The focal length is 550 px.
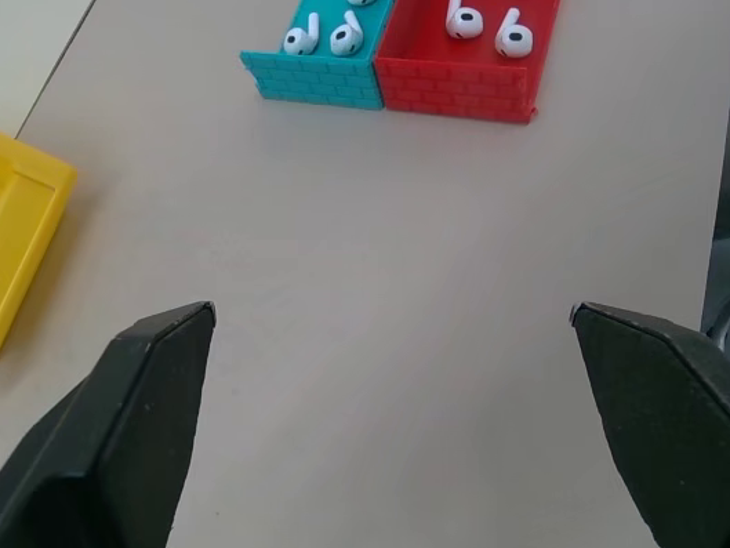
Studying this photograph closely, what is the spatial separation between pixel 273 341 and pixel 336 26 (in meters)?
0.18

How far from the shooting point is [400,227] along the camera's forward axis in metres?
0.25

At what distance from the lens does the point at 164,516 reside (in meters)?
0.07

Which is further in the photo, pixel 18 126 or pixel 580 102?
pixel 18 126

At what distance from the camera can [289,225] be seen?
0.26 meters

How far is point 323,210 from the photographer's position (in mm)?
262

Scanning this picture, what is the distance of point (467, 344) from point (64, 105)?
0.948 ft

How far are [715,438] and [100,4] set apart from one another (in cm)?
42.5

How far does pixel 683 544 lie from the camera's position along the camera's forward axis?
2.79 inches

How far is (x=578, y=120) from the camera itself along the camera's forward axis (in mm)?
252

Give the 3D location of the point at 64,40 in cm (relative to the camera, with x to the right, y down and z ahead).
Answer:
(-20.2, -15.7, 35.9)

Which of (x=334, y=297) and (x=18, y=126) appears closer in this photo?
(x=334, y=297)

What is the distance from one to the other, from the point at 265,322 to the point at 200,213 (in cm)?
7.3

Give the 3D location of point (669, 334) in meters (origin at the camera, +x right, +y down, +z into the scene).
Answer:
(0.044, 0.009, 0.080)

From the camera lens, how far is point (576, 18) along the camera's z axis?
0.903ft

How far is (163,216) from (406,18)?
0.16 m

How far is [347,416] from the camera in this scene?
0.728 feet

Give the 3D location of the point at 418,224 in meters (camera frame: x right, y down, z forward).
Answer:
(0.024, -0.022, 0.248)

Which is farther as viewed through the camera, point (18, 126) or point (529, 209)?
point (18, 126)

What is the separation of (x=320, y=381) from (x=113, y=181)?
17.1cm

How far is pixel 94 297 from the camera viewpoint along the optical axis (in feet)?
0.89
